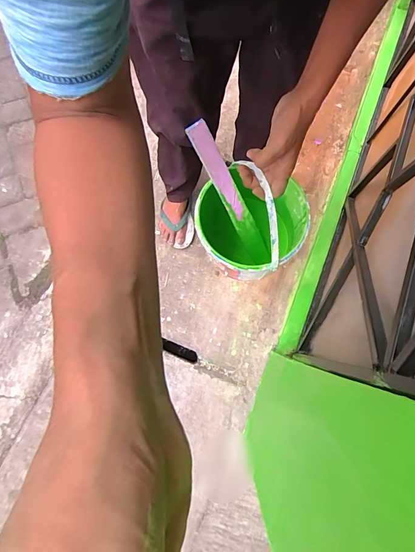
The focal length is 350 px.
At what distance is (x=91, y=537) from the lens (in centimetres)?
10.0

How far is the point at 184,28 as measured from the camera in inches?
19.84

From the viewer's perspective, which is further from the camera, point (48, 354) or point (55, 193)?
point (48, 354)

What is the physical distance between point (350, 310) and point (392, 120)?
53.4 centimetres

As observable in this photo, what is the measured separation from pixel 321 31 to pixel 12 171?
131.1 centimetres

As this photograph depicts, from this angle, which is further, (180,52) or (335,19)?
(180,52)

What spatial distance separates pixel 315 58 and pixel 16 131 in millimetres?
1378

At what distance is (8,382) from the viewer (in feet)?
3.685

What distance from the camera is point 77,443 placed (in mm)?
117

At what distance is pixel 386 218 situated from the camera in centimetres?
64.9

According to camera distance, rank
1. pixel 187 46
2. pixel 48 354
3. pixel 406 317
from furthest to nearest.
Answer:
pixel 48 354
pixel 187 46
pixel 406 317

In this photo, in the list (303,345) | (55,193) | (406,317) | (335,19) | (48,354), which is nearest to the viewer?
(55,193)

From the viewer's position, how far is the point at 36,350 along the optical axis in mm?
1135

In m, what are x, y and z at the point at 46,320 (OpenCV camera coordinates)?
(-0.485, 0.118, 1.182)

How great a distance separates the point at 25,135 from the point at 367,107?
1301 millimetres

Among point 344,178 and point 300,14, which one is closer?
point 300,14

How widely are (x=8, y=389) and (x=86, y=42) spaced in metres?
1.120

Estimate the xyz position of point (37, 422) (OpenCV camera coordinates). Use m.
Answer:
(-0.448, 0.376, 1.091)

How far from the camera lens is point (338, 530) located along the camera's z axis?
30.9 cm

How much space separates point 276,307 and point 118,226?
90.6cm

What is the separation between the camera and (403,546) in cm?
22.5

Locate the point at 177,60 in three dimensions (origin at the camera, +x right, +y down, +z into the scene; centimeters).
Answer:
(-5.5, -39.7, 58.0)

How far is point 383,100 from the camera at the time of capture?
987mm
